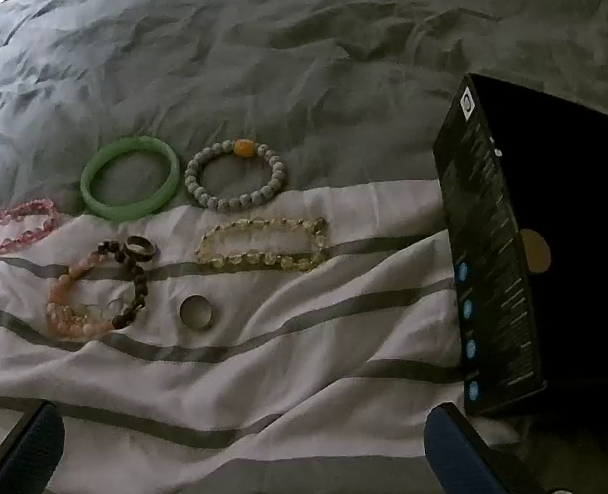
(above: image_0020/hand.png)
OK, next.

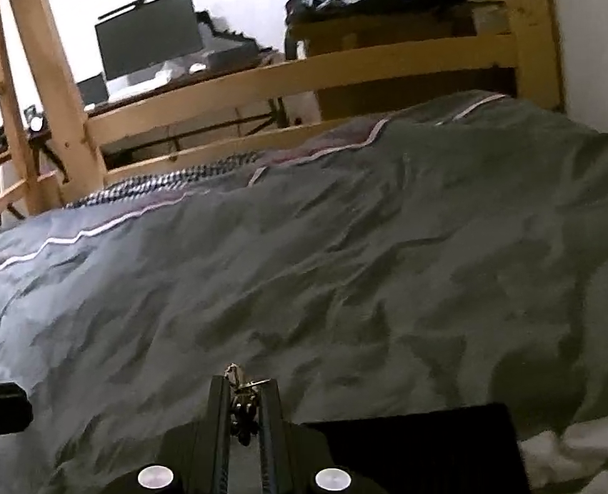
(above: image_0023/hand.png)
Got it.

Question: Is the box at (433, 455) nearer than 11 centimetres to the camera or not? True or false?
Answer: False

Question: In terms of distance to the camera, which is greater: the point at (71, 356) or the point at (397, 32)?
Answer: The point at (397, 32)

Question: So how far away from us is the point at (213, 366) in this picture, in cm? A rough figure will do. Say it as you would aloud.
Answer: Thirty-eight centimetres

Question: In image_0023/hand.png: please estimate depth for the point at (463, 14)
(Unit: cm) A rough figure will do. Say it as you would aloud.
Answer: Eighty-four centimetres

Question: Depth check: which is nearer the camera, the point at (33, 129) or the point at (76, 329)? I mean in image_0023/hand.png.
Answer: The point at (76, 329)

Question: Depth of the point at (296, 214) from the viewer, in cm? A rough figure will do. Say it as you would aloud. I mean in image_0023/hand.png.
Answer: Fifty-four centimetres

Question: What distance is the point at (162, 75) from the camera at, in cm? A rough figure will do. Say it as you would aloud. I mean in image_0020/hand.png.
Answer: Thirty-seven centimetres

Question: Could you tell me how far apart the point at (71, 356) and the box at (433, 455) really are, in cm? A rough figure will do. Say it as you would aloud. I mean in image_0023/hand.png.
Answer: Forty centimetres

